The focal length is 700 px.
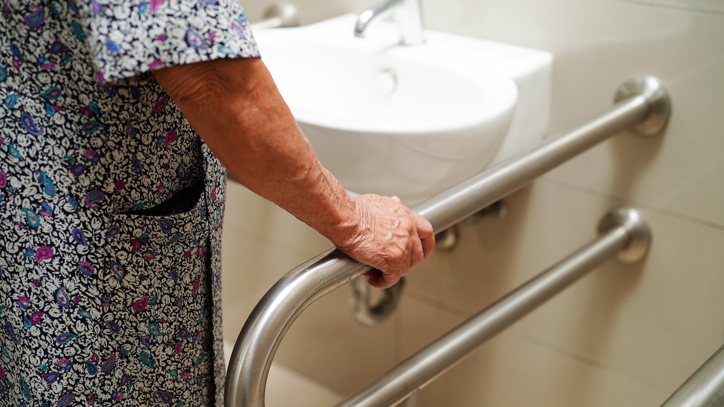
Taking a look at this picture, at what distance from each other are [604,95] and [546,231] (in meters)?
0.25

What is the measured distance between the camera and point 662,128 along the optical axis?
974 mm

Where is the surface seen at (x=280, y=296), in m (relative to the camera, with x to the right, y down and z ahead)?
(-0.06, 0.07, 0.54)

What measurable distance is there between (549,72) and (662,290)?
373 mm

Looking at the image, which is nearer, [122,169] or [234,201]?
[122,169]

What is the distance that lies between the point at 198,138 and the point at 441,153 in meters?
0.31

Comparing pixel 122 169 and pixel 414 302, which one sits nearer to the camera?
pixel 122 169

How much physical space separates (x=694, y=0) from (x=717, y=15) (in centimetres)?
3

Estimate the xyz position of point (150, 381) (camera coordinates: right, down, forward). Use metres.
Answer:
(-0.20, 0.17, 0.67)

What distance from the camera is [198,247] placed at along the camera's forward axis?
651mm

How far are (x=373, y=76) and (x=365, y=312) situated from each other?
46cm

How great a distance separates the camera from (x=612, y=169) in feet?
3.41

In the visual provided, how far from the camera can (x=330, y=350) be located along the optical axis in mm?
1550

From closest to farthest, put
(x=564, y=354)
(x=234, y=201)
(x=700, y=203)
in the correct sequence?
1. (x=700, y=203)
2. (x=564, y=354)
3. (x=234, y=201)

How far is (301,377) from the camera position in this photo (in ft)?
5.17

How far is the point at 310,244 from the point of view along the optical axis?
4.73ft

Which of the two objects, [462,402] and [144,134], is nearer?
[144,134]

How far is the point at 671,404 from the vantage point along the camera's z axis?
1.78 feet

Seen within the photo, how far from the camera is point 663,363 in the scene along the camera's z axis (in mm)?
1087

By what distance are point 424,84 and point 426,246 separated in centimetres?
44

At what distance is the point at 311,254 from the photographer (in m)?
1.45

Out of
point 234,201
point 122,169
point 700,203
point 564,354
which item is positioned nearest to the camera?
point 122,169

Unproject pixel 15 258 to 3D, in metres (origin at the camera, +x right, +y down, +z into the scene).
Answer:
(-0.28, 0.05, 0.57)
